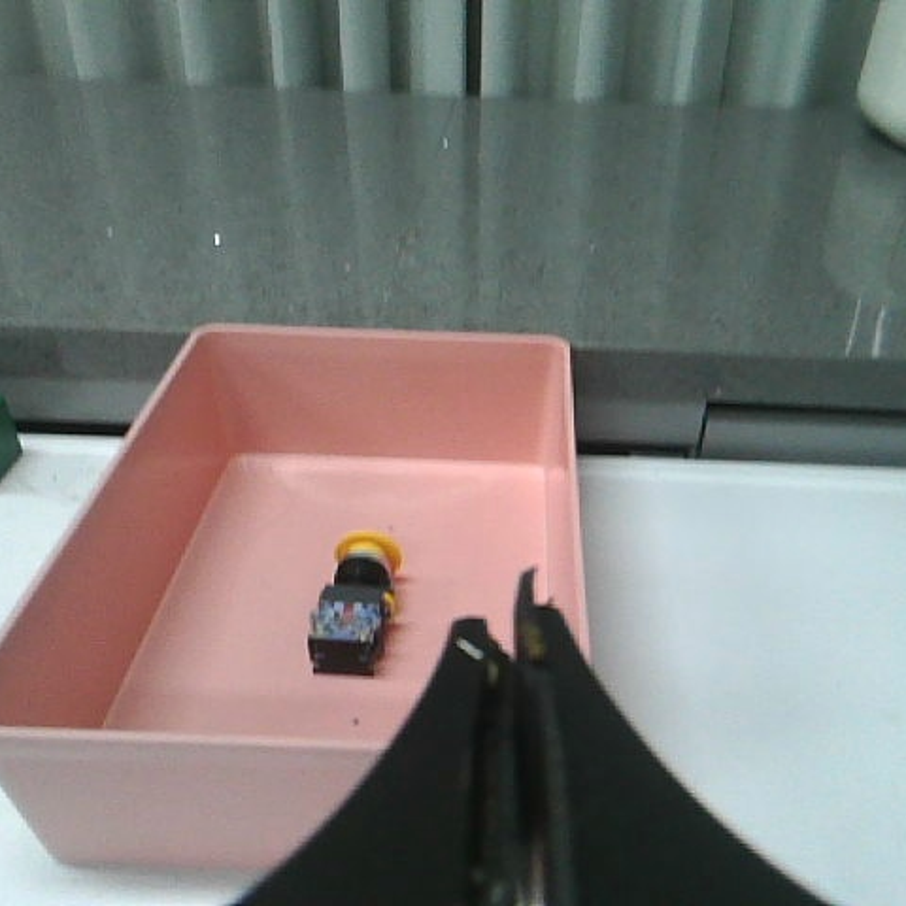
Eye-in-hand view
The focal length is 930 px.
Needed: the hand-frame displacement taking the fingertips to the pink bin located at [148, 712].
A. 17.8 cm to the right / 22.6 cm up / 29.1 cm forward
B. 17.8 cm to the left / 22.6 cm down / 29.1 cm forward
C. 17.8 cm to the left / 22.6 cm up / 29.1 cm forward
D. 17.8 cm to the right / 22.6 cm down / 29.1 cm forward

B

